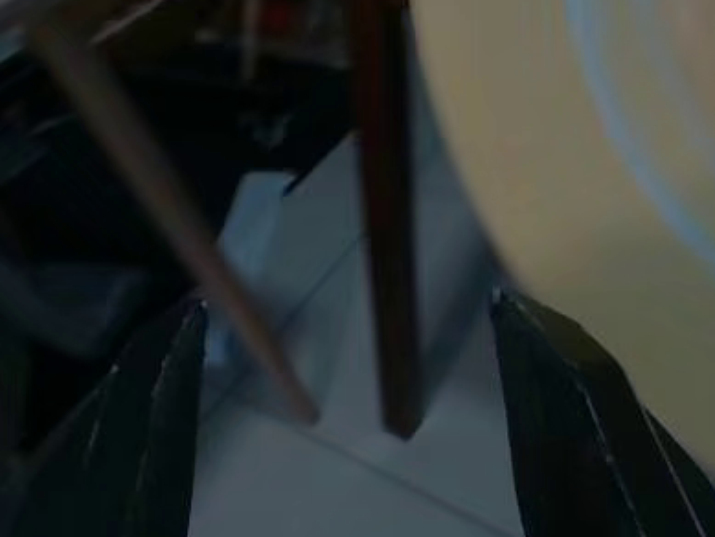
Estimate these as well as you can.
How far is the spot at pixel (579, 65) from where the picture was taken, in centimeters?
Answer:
15.2 cm.
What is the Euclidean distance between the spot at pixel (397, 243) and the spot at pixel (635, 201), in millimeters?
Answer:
577 mm.
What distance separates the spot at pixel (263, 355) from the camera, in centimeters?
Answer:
84.5 cm.
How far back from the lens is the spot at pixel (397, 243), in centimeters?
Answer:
72.5 cm.
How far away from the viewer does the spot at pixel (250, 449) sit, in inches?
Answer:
36.6 in.
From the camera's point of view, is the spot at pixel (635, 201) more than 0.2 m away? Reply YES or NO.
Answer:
NO.
